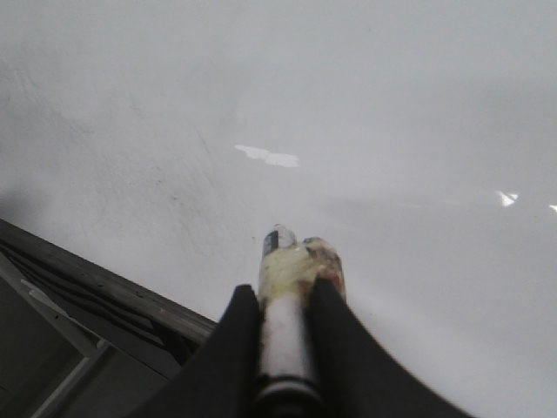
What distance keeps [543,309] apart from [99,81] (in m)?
0.348

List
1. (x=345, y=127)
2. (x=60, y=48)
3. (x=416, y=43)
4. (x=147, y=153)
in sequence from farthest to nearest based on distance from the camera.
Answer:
1. (x=60, y=48)
2. (x=147, y=153)
3. (x=345, y=127)
4. (x=416, y=43)

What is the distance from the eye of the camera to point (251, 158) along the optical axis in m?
0.277

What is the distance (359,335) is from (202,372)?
1.22 inches

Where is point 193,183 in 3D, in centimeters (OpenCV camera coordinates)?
(-6.3, -1.2, 30.5)

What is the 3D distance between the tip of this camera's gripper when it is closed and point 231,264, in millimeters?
178

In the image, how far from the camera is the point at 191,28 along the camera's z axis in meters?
0.298

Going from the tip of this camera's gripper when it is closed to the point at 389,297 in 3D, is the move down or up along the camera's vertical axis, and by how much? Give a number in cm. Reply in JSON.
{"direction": "down", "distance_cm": 2.1}

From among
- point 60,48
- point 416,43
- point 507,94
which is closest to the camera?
point 507,94

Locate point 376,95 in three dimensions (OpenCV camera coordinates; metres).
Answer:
(0.051, -0.056, 0.230)

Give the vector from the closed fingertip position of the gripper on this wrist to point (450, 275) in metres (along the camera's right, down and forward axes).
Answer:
(0.084, 0.006, 0.098)

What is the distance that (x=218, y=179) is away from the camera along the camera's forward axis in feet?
0.960

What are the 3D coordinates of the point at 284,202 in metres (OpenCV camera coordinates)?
(0.001, 0.002, 0.265)

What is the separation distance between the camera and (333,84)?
243 millimetres

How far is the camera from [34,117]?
16.34 inches

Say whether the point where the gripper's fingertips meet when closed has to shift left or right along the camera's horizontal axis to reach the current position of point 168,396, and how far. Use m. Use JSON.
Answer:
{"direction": "left", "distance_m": 0.018}

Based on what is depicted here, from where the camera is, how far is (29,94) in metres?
0.419

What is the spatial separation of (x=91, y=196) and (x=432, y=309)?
29.0 cm

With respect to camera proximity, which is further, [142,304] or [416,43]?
[142,304]

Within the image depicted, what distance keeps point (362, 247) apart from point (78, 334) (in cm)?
120.1

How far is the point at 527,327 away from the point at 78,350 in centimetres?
133.2

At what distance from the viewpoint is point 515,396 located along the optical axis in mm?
203

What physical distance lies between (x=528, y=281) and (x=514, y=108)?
3.13 inches

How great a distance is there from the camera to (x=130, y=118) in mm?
338

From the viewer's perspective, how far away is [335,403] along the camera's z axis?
0.068m

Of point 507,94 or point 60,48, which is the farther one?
point 60,48

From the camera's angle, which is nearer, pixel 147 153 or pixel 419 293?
pixel 419 293
